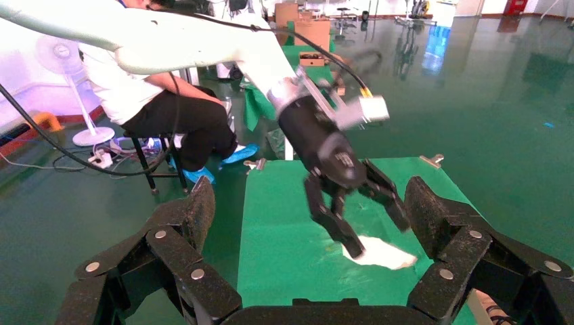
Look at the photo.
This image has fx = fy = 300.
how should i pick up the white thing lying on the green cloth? gently pinch it from above
Camera distance of the seated person near <169, 109>, in cm? Roughly is fine. Answer in JSON. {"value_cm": 82}
In three-dimensional space, how far apart are the seated person near <169, 109> and point <267, 292>, in cm? Roughly is fine. Answer in JSON. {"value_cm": 56}
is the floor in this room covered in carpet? no, it's a smooth, shiny green floor.
Depth to point <514, 29>, please. I need it in cm. Roughly is fine. Answer in JSON. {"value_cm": 282}
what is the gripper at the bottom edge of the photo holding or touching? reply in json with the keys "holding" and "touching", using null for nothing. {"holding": null, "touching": null}
